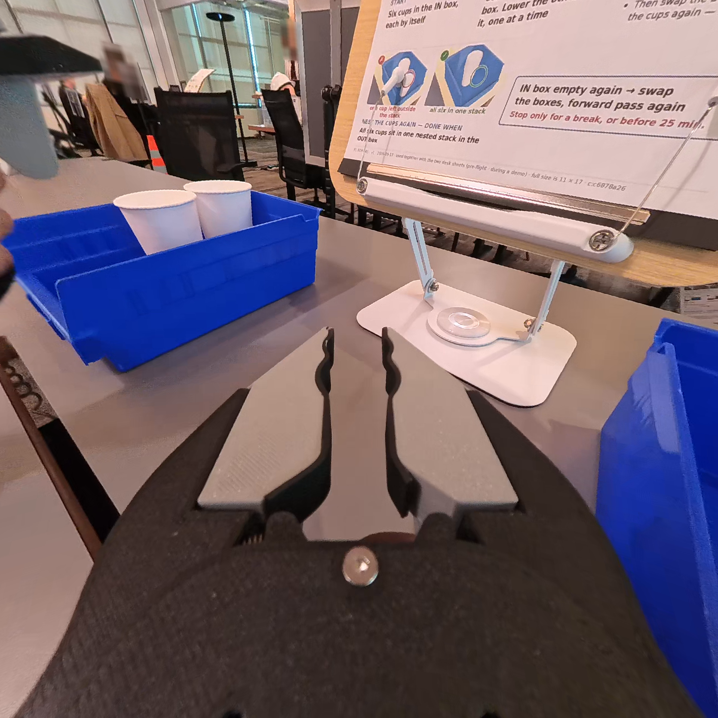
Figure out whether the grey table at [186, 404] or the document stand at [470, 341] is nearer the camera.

The grey table is nearer.

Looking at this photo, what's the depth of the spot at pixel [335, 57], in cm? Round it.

I'd estimate 66 centimeters.

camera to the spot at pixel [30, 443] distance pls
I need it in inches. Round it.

It's about 9 inches away.

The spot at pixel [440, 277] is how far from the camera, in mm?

The depth is 478 millimeters.

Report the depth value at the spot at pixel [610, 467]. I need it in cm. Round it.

It's about 20 centimeters away.

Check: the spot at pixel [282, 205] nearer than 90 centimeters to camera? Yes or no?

yes

